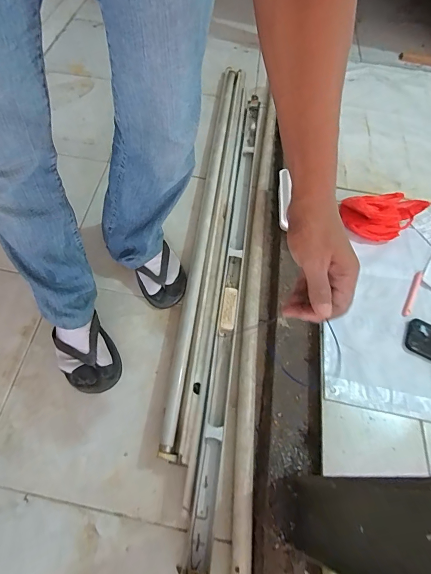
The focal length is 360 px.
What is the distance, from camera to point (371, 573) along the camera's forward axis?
1.371 feet

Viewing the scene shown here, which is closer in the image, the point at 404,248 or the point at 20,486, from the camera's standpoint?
the point at 20,486

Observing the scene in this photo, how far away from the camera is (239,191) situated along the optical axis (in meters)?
1.000

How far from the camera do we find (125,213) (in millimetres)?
706

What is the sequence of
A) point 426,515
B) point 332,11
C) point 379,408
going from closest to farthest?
point 332,11 < point 426,515 < point 379,408

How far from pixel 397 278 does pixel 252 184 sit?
1.429ft

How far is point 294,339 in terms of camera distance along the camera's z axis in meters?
0.799

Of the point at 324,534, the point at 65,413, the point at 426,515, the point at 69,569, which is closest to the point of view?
the point at 426,515

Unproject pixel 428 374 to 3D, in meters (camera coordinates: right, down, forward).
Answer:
(0.437, 0.172, 0.829)

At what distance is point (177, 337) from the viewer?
30.33 inches

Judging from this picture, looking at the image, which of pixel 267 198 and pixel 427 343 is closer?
pixel 427 343

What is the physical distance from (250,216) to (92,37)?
3.774 ft

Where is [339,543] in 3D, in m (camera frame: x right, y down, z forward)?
(0.144, 0.303, 0.489)

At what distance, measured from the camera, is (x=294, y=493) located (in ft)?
2.206

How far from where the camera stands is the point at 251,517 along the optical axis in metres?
0.651

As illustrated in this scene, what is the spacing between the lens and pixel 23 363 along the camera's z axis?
2.378ft

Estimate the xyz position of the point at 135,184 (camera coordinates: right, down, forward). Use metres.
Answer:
(-0.145, -0.186, 0.613)

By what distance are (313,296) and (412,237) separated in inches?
28.99

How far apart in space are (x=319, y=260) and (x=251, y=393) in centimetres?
42.4

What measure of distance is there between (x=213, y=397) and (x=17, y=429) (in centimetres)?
37.2

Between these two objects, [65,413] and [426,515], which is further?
[65,413]

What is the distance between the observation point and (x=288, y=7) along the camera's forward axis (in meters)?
0.289

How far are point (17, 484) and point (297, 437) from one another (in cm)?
50.0
